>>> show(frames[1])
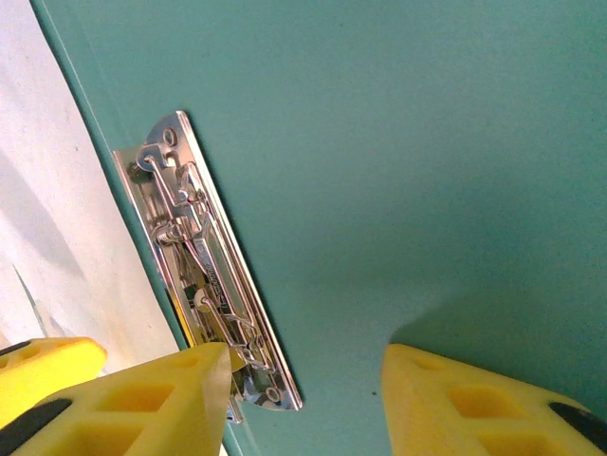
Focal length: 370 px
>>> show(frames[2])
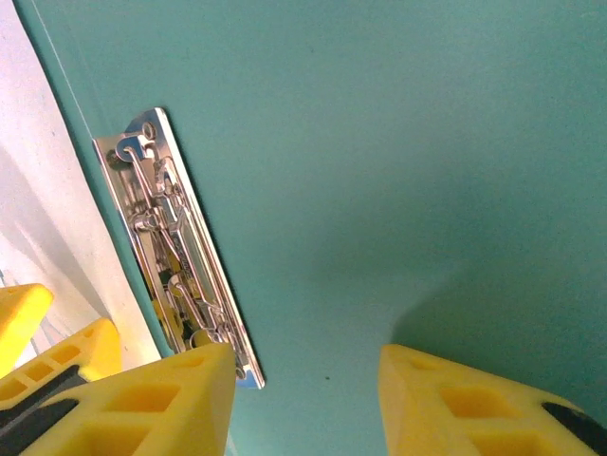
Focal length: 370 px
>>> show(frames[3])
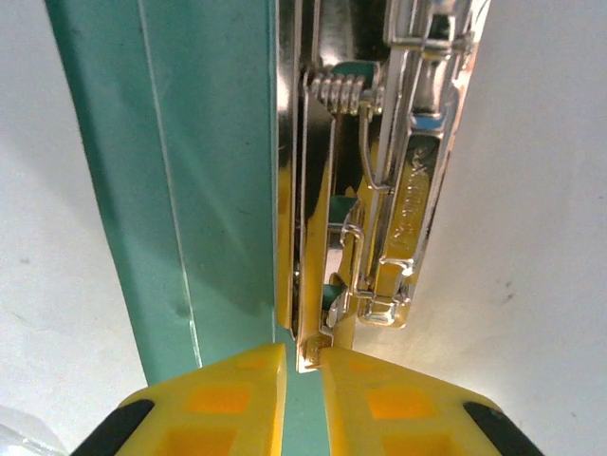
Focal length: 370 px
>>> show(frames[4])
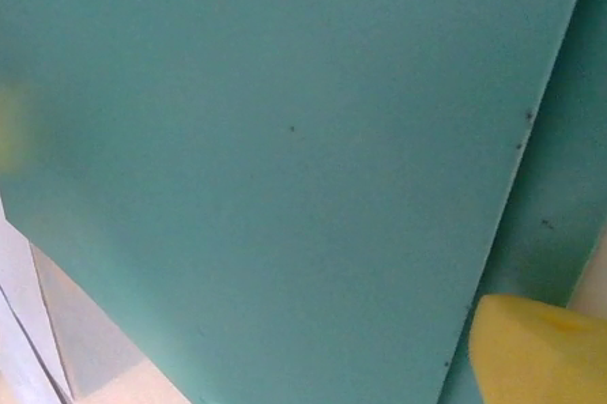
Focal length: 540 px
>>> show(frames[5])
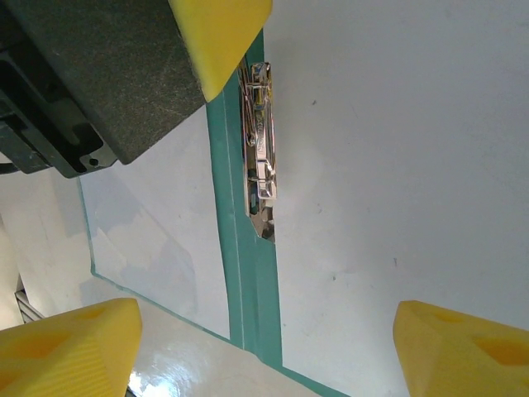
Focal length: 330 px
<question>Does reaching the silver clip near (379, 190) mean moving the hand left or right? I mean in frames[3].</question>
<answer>The silver clip near (379, 190) is positioned to the gripper's right.</answer>
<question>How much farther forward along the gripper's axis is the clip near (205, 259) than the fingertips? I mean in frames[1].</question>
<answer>The axial distance from the jaws to the clip near (205, 259) is 29 mm.</answer>
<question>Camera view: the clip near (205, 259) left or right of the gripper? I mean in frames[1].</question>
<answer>With respect to the fingers, the clip near (205, 259) is located on the left.</answer>
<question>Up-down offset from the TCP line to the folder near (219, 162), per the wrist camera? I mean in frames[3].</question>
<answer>According to the wrist camera, the folder near (219, 162) sits relative to the claw's center line at 52 mm up.</answer>
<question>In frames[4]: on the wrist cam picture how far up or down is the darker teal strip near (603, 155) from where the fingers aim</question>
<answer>In the gripper frame, the vertical correction needed to align with the darker teal strip near (603, 155) is 34 mm up.</answer>
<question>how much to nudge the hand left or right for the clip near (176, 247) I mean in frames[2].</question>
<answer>The sideways correction needed to align the end effector with the clip near (176, 247) is 43 mm left.</answer>
